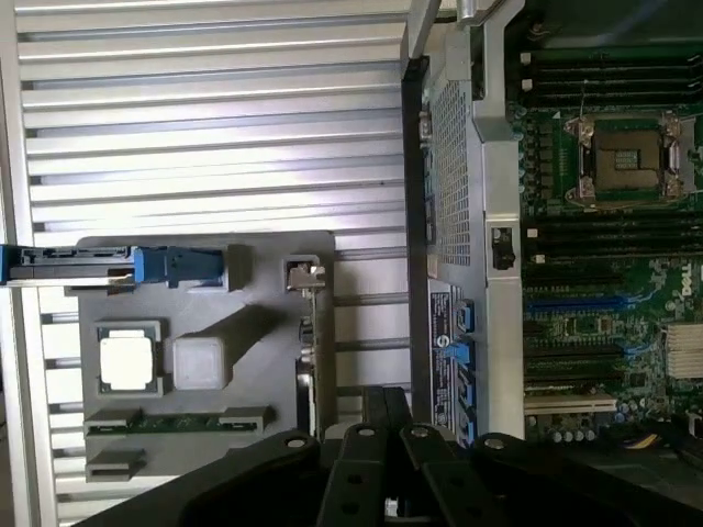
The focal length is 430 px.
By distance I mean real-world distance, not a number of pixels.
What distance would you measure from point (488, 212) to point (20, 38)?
0.42 metres

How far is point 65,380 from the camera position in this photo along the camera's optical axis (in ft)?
1.23

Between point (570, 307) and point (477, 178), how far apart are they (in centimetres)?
19.9

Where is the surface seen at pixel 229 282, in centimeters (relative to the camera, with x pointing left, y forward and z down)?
(9.3, 33.0, 1.1)

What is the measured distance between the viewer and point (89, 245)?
1.205 feet

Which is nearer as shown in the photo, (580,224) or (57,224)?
(580,224)

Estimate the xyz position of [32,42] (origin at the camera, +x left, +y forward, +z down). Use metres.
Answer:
(0.270, 0.363, -0.192)

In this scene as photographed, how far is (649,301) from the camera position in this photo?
1.155 feet

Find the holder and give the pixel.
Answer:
[265, 329]

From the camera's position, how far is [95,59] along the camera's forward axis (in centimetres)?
36.5

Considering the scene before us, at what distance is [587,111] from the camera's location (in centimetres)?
34.6

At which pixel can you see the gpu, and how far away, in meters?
(311,358), 0.293 meters

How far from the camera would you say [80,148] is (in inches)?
14.53

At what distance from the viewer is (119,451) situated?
0.36 m

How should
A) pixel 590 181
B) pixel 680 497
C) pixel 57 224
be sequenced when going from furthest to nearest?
1. pixel 57 224
2. pixel 590 181
3. pixel 680 497

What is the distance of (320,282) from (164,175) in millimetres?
175

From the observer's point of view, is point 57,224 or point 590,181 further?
point 57,224

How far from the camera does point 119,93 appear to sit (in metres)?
0.37

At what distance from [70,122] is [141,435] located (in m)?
0.27
